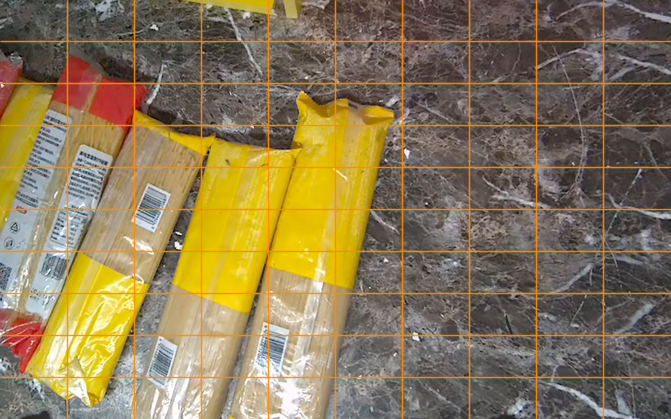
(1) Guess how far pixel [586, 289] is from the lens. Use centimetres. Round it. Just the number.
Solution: 42
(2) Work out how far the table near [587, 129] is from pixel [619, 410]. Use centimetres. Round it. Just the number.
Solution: 22
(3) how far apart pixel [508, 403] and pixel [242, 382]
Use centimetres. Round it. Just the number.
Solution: 23
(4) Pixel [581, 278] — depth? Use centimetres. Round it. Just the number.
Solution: 42
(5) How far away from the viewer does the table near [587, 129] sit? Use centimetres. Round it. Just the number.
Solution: 43
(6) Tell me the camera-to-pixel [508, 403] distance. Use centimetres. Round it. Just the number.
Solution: 41
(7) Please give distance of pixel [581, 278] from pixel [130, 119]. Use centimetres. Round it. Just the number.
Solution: 44
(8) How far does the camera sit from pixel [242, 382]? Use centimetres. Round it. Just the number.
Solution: 38
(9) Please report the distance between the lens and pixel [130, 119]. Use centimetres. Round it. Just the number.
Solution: 40
